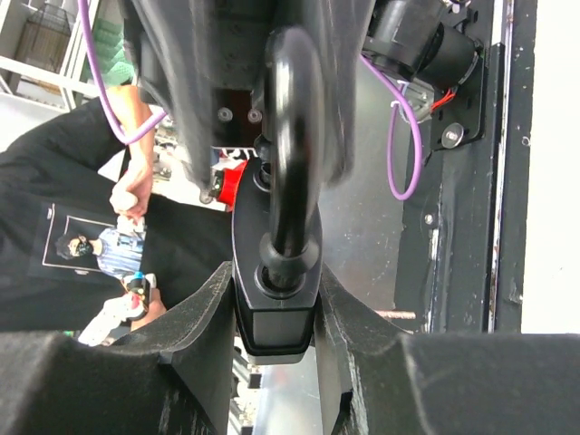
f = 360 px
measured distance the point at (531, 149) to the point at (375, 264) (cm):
24.0
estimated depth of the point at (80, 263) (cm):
84.8
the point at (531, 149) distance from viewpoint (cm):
33.4
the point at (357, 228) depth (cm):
56.0
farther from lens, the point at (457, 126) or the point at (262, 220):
point at (457, 126)
